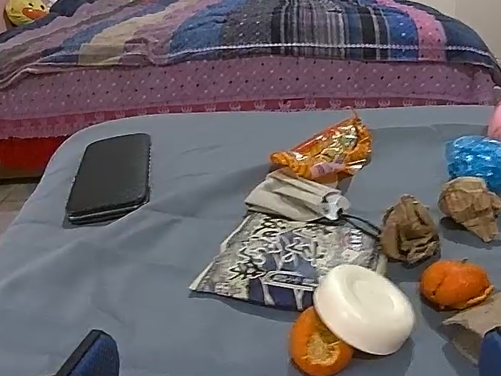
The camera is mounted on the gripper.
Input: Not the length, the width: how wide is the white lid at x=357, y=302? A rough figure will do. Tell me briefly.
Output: Around 0.06 metres across.
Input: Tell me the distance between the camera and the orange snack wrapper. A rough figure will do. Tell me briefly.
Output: Roughly 0.46 metres from the viewpoint.
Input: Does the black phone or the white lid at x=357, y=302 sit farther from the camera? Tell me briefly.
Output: The black phone, by depth.
